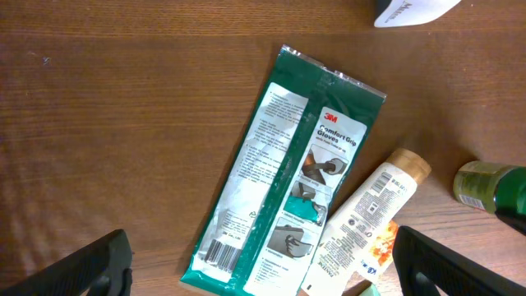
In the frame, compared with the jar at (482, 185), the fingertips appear lower.
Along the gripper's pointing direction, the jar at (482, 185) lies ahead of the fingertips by 20.5 centimetres.
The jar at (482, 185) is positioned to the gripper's right.
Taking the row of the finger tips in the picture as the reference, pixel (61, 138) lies above it.
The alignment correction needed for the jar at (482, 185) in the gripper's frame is 27.3 centimetres right and 11.4 centimetres down.
